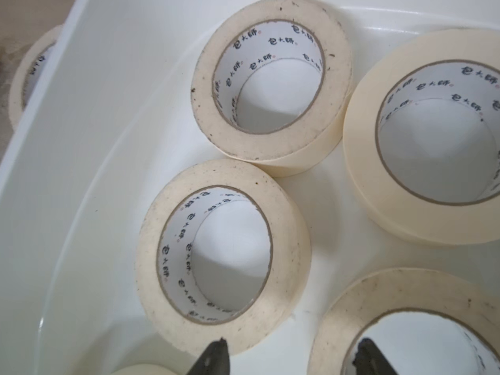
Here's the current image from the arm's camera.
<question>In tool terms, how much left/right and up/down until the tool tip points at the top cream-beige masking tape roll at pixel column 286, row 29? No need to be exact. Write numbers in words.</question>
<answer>Left by three millimetres, up by one hundred seven millimetres</answer>
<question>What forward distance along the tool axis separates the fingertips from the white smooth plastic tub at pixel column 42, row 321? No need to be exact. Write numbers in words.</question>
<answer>Sixty millimetres</answer>
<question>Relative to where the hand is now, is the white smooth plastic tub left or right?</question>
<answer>Left</answer>
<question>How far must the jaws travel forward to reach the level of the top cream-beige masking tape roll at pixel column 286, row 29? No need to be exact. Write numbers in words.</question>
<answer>One hundred fifty-eight millimetres</answer>
